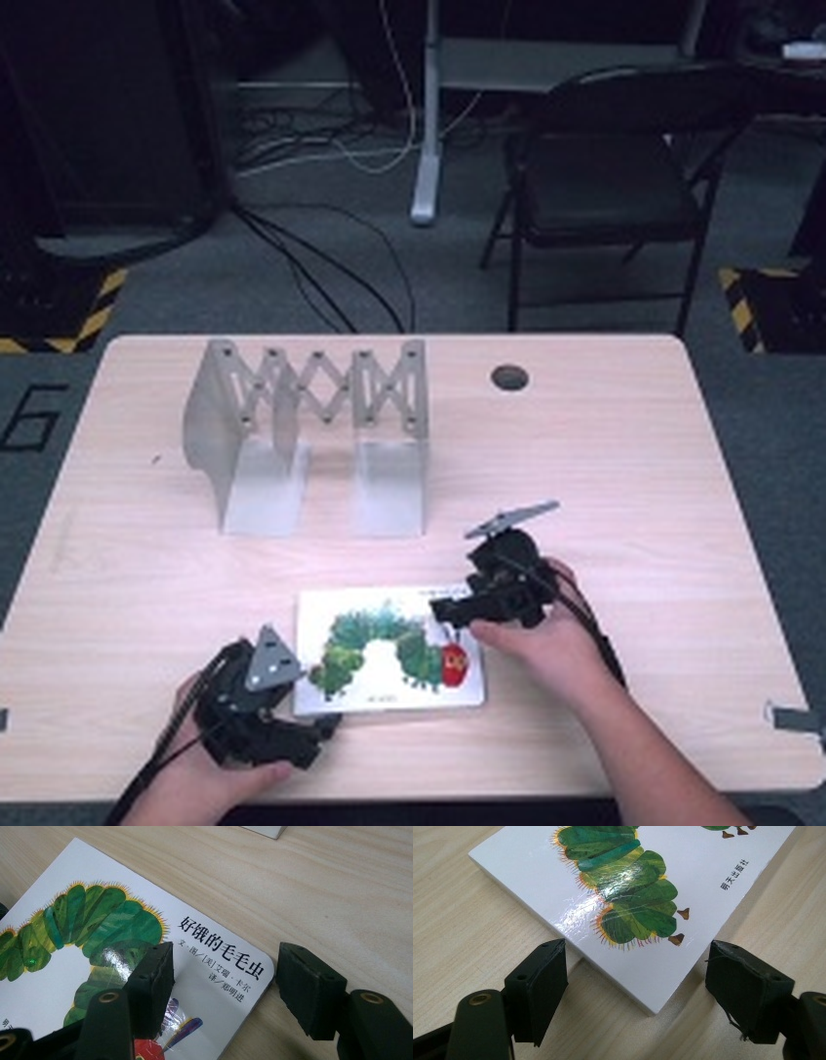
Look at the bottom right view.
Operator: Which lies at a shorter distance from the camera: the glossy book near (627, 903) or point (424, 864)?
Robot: the glossy book near (627, 903)
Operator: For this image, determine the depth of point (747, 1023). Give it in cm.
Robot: ~6.9 centimetres
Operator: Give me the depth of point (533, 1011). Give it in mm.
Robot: ~64 millimetres
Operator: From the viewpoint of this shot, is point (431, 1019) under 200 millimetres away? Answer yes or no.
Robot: yes
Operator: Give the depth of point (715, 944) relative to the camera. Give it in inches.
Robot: ~3.7 inches
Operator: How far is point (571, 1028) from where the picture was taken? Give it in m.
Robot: ~0.098 metres
